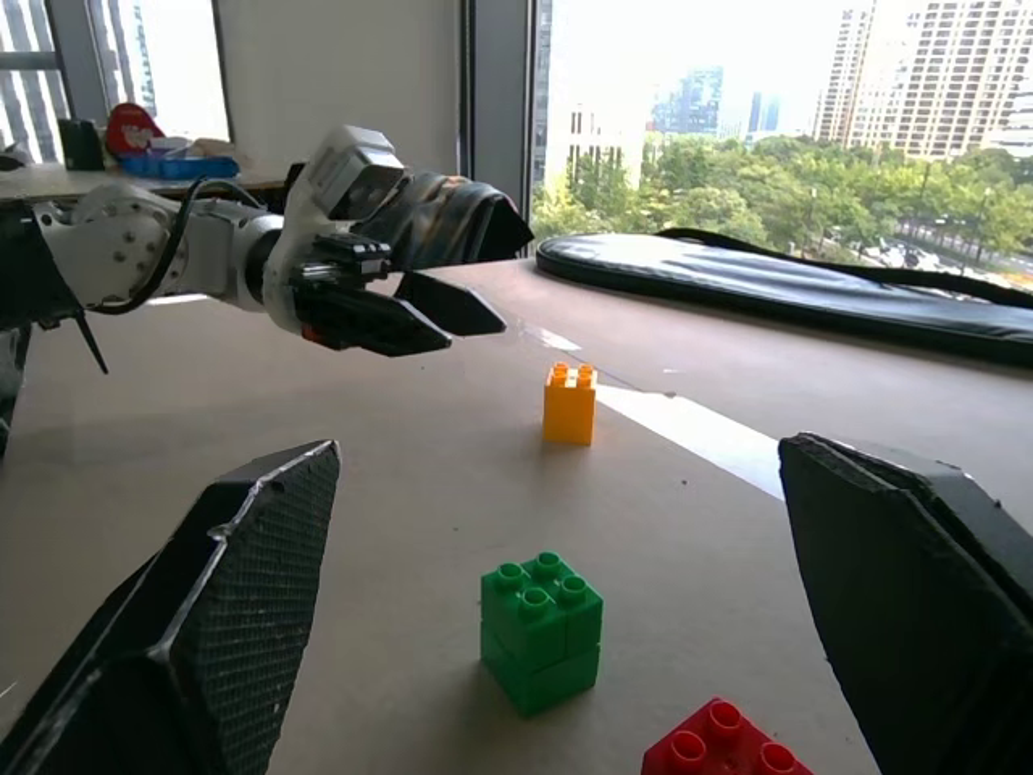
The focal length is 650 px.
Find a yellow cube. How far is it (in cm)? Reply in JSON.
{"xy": [570, 402], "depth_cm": 38.8}
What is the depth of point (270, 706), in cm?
7.4
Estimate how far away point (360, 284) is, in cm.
36.9
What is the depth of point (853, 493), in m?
0.078
